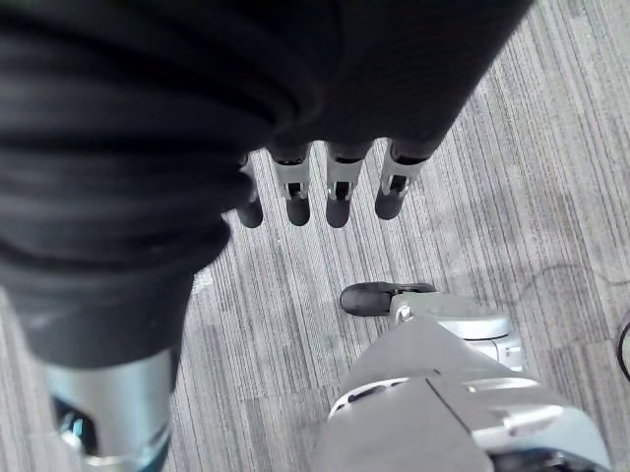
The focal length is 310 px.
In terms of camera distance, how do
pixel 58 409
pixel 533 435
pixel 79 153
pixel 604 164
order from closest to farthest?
pixel 79 153 → pixel 58 409 → pixel 533 435 → pixel 604 164

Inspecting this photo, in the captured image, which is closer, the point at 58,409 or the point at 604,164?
the point at 58,409

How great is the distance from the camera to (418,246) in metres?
0.601

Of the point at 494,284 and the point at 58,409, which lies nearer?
the point at 58,409

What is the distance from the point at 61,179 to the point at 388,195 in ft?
0.483

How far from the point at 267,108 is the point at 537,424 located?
0.174 m

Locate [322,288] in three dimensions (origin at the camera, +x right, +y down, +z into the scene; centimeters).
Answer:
(4.6, 7.7, 63.1)

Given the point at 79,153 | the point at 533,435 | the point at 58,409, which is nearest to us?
the point at 79,153

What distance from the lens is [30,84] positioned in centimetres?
4.1

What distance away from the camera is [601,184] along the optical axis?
568mm

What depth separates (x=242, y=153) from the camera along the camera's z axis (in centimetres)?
6.6

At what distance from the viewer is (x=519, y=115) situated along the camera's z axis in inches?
23.41

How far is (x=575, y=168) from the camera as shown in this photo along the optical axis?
0.578m

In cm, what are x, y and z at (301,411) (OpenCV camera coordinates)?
(0.4, 33.6, 65.1)

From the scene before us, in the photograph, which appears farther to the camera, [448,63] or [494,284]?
[494,284]

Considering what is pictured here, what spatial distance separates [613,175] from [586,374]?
0.371 meters

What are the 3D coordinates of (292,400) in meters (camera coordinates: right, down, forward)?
(-0.015, 0.315, 0.655)

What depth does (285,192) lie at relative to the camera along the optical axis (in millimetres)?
172

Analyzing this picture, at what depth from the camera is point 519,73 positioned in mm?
595

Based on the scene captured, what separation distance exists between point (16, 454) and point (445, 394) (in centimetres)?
125.2

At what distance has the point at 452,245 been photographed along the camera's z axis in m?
0.609

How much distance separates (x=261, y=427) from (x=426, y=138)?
72.1 cm

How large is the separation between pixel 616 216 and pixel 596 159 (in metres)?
0.111
